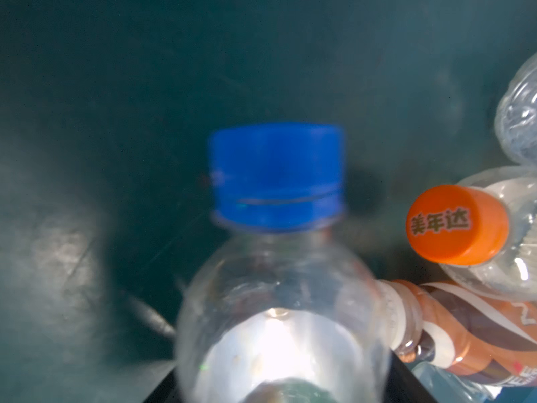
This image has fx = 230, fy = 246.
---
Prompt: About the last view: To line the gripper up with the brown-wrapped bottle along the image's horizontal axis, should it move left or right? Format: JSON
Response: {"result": "right"}

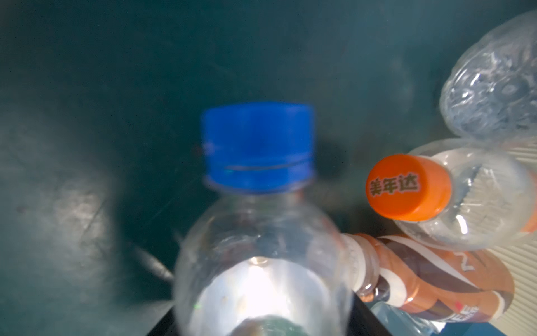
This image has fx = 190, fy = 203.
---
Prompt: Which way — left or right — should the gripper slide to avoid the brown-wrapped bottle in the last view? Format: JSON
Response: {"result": "left"}

